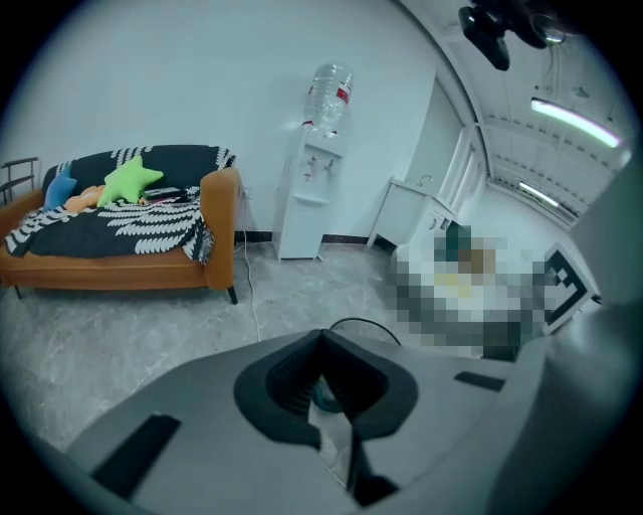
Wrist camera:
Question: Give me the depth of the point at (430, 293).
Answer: ~74.4 centimetres

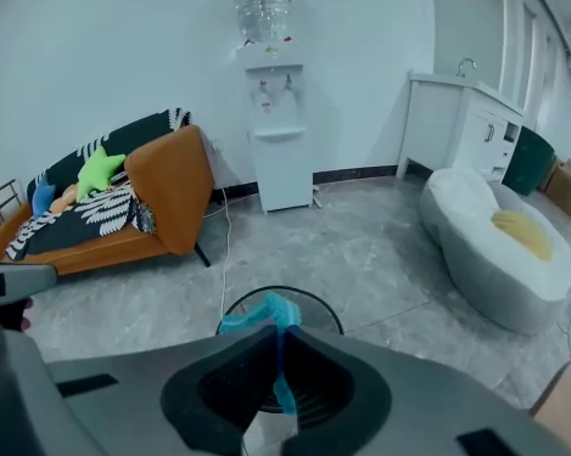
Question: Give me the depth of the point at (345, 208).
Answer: ~104.9 centimetres

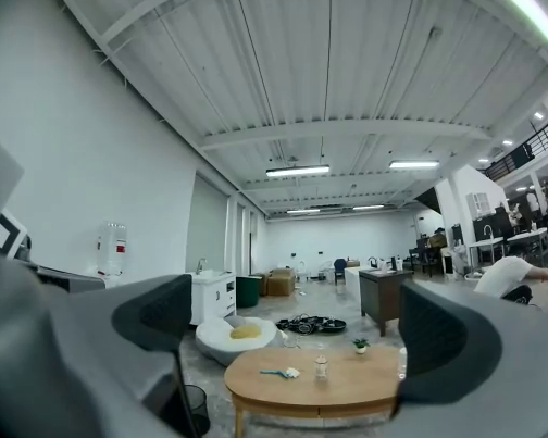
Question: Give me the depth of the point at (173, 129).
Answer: ~194.7 centimetres

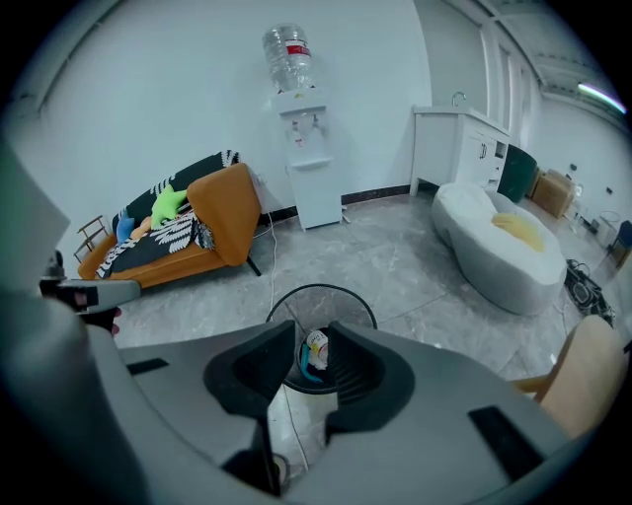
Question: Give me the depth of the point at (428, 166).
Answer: ~94.5 centimetres

